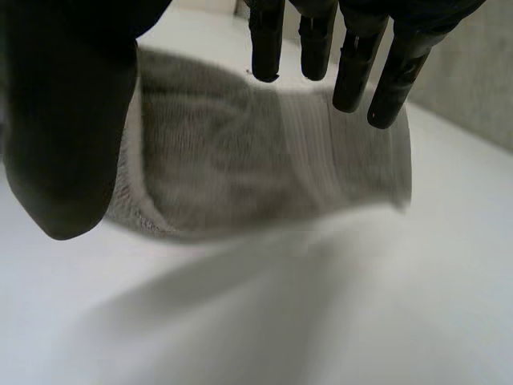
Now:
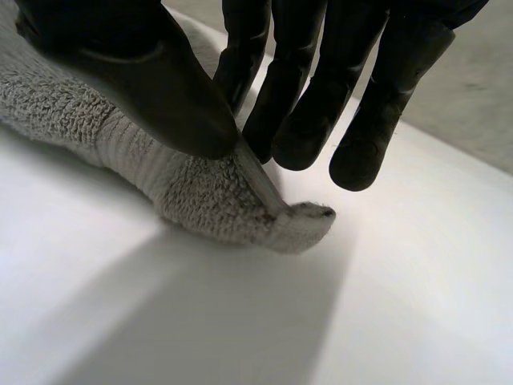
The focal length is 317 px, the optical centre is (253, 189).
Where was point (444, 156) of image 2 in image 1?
out of view
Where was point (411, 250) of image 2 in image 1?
out of view
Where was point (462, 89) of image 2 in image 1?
out of view
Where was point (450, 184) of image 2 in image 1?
out of view
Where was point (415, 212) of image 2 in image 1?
out of view
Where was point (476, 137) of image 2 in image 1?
out of view
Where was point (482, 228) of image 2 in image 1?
out of view
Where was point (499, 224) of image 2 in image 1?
out of view
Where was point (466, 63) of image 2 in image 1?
out of view
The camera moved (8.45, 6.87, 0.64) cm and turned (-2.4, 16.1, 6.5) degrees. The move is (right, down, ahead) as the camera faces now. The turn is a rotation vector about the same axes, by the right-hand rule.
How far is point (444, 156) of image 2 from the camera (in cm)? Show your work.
Match in image 1: out of view, so can't triangulate
Depth ≈ 54.2 cm
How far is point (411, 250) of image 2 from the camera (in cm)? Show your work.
Match in image 1: out of view, so can't triangulate
Depth ≈ 32.2 cm
